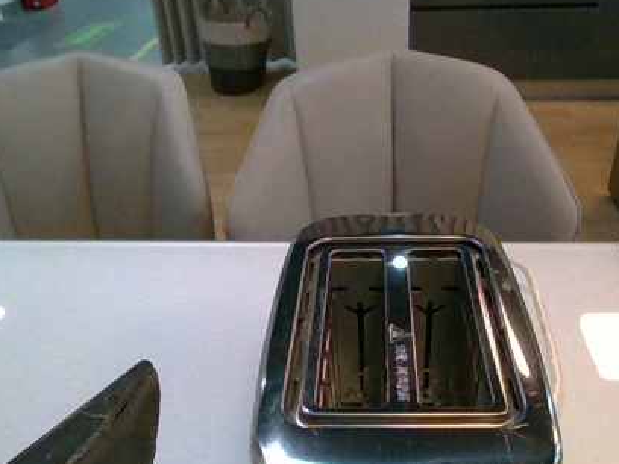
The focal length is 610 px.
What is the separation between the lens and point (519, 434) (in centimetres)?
26.9

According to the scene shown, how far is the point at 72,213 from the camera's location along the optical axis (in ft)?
3.302

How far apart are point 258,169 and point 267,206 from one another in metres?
0.054

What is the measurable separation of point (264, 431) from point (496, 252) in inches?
8.03

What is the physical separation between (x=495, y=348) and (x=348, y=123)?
1.976 feet

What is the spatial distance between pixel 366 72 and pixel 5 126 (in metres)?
0.560

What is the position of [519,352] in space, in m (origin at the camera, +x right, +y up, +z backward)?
(0.114, -0.066, -0.318)

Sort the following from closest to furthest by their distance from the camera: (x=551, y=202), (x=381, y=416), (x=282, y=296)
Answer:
(x=381, y=416)
(x=282, y=296)
(x=551, y=202)

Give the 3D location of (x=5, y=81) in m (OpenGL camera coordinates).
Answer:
(-0.459, 0.229, -0.956)

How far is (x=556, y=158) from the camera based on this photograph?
83.2cm

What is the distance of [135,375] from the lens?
3.73 inches

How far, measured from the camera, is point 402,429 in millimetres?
276

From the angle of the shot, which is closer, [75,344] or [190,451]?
[190,451]

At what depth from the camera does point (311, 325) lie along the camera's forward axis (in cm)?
34.7

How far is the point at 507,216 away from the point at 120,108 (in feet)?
1.985

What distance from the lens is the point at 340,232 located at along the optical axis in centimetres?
42.5

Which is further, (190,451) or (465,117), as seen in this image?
(465,117)

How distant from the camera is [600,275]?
69.0 cm

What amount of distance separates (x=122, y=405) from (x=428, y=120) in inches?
33.09

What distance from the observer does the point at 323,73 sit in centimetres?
87.4

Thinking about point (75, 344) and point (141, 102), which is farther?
point (141, 102)

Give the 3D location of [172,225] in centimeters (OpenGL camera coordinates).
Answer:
(-20.4, 1.0, -92.6)

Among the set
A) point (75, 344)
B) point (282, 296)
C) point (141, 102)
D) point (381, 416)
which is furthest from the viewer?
point (141, 102)
